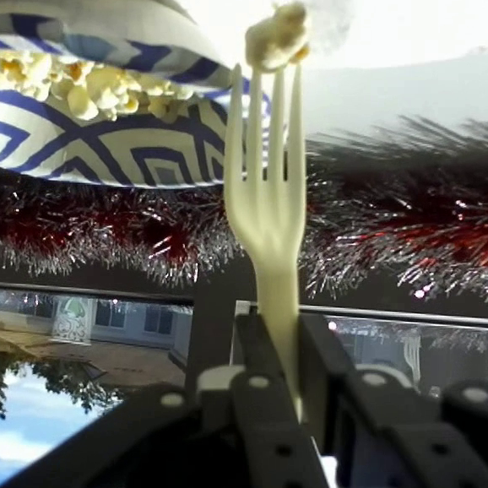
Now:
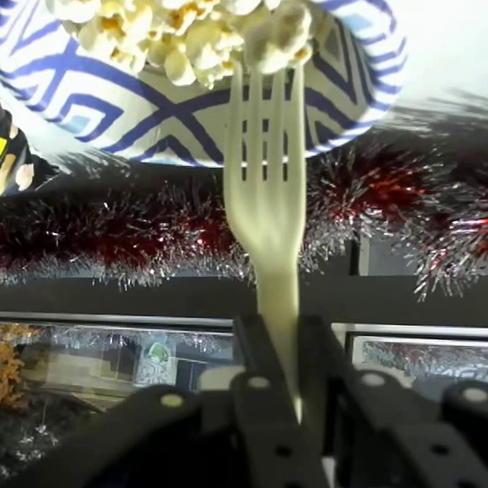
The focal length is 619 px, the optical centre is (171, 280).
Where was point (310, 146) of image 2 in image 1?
[207, 179]
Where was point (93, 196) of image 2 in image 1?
[2, 180]
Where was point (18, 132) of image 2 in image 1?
out of view
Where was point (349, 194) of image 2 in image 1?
hidden
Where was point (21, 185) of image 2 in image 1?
out of view
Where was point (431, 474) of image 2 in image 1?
on the gripper
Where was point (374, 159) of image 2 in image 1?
hidden
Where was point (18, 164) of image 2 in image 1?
out of view
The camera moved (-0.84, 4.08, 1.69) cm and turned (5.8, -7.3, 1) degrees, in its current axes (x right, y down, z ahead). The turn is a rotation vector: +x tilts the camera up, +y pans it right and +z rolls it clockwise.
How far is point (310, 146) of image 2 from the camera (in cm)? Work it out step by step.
In image 1: (207, 179)
Lens distortion: small
With the camera's turn undone = (207, 179) rotated by (-5.8, 7.3, -1) degrees = (285, 240)
Parallax in y = 240 - 146 = 94 px
Pixels from centre = 240 - 280 = -40 px
Depth = (focal length * move down - pixels from centre * move ahead) / parallax = (619 * 4.08 - (-40) * 1.69) / 94 = (2525.52 - (-67.6)) / 94 = 2593.12 / 94 = 27.6 cm
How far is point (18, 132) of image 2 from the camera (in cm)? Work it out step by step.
In image 1: out of view, so can't triangulate
Depth by eye: about 32.5 cm
